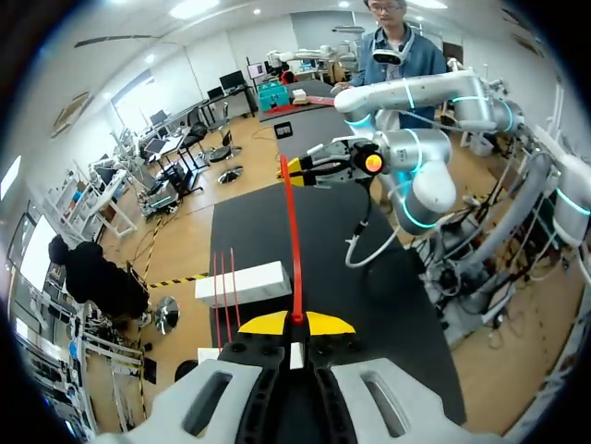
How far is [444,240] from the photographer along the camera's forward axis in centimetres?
100.9

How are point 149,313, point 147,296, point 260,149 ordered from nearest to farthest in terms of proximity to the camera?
point 147,296
point 149,313
point 260,149

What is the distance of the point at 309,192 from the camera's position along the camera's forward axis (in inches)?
32.65

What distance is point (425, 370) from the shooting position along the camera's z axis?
350mm

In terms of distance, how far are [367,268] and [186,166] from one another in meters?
3.296

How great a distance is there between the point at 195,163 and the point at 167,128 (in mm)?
2451

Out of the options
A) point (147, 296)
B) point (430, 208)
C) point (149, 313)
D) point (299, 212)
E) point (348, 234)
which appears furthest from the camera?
point (149, 313)

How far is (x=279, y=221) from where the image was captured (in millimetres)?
764

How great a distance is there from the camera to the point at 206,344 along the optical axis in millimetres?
1197

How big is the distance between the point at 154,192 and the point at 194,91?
3.409 metres

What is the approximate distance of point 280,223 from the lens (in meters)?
0.758

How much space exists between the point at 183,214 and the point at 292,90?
2158 mm

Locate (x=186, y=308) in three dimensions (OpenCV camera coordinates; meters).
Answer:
(-1.002, 0.702, 1.410)

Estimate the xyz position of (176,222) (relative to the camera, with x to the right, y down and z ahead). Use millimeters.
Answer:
(-1548, -79, 2114)

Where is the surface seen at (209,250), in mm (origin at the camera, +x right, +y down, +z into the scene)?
(-882, 209, 1753)

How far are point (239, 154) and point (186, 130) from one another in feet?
3.076

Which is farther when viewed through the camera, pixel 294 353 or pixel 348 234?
pixel 348 234

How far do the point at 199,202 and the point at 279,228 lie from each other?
77.16 inches

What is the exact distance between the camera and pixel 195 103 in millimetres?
3794

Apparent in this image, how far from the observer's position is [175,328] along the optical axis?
129.6cm

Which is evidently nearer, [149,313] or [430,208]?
[430,208]

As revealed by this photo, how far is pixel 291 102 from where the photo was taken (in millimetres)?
1648

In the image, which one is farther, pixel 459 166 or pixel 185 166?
pixel 185 166
